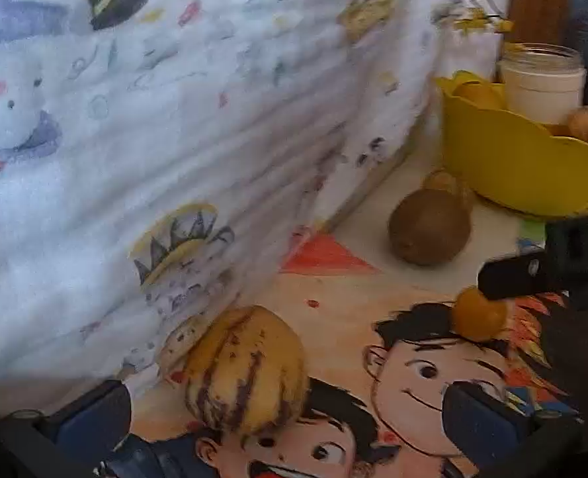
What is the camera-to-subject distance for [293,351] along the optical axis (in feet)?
0.602

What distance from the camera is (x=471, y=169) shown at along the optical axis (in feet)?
1.428

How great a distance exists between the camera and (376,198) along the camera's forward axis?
0.411 m

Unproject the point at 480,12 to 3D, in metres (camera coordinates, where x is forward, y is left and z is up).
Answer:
(0.425, -0.183, 0.225)

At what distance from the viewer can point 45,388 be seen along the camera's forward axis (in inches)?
3.95

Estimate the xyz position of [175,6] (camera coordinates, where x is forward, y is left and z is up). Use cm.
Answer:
(10.3, 2.7, 5.4)

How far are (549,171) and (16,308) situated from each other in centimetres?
41.3

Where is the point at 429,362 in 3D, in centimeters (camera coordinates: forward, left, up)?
(25.3, -7.3, -6.6)

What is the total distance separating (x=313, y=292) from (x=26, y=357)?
204 millimetres

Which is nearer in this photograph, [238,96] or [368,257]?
[238,96]

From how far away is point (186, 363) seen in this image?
0.177 m

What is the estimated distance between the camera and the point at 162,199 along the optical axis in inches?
4.82

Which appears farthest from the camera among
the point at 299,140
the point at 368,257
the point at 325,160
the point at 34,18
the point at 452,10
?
the point at 452,10

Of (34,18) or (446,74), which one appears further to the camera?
(446,74)

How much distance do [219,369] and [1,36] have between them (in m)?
0.133

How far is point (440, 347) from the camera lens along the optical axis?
26.4cm

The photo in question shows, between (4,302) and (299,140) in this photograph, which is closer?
(4,302)

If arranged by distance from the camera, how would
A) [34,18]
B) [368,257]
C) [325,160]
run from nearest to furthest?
[34,18]
[325,160]
[368,257]

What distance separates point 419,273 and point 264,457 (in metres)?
0.181

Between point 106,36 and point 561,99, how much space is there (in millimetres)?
407

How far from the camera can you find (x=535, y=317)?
29.9cm

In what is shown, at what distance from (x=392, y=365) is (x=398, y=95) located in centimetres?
18.4

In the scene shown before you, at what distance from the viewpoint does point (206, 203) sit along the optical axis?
0.463ft
